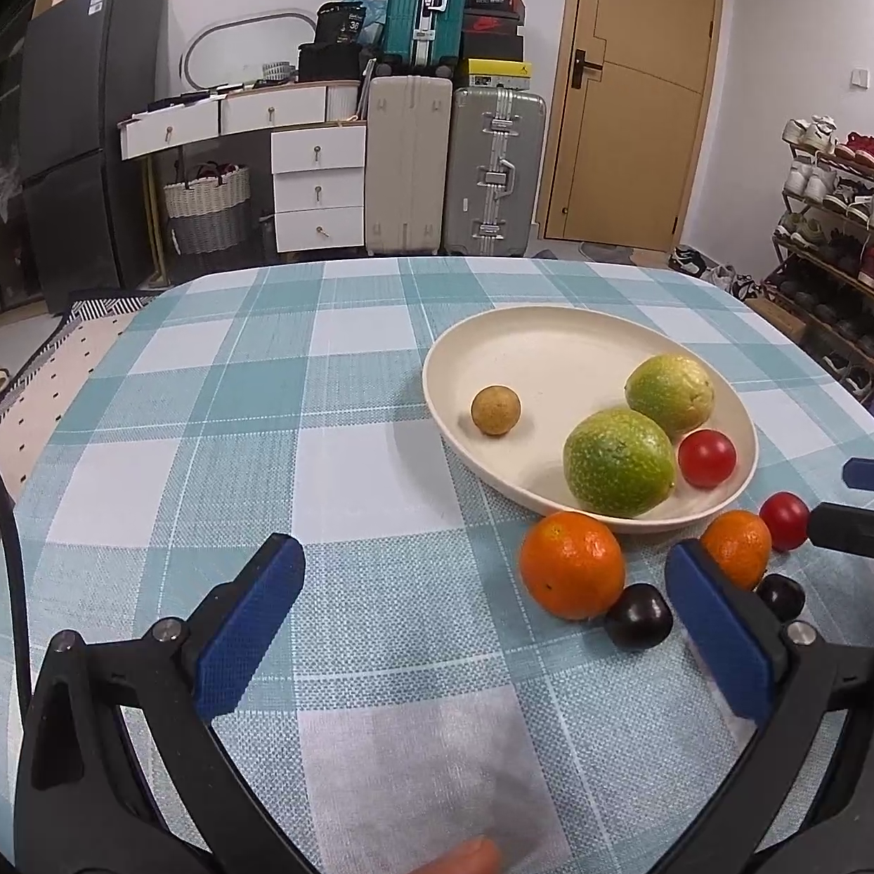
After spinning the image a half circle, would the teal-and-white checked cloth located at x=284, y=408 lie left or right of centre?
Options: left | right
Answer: right
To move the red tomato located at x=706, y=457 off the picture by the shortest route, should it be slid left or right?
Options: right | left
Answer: right
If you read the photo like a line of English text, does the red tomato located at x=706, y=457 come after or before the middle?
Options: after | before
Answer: after
